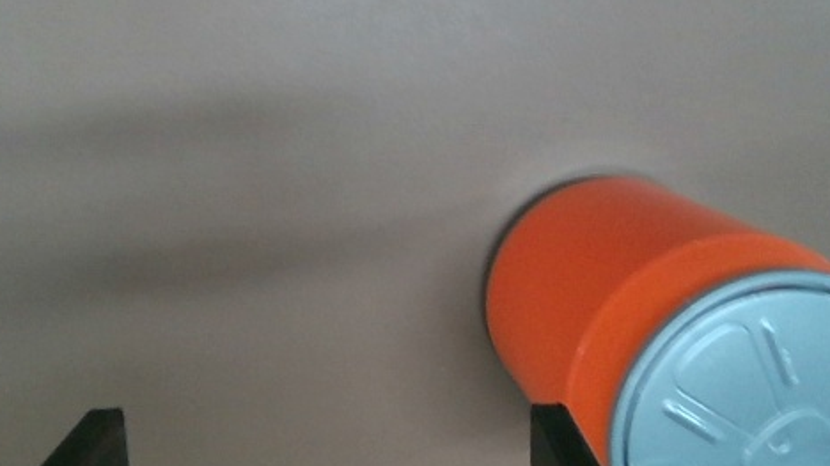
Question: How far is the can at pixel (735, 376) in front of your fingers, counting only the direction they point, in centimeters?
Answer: About 15.2 cm.

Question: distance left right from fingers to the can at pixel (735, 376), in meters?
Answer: Right: 0.183 m.

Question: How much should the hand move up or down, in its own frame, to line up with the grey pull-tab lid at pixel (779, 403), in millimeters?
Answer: Down: 73 mm.

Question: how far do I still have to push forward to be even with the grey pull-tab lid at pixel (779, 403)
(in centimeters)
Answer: About 15.4 cm.

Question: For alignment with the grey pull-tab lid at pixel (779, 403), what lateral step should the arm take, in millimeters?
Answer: Right: 207 mm.

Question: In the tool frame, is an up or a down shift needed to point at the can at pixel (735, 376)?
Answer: Down.

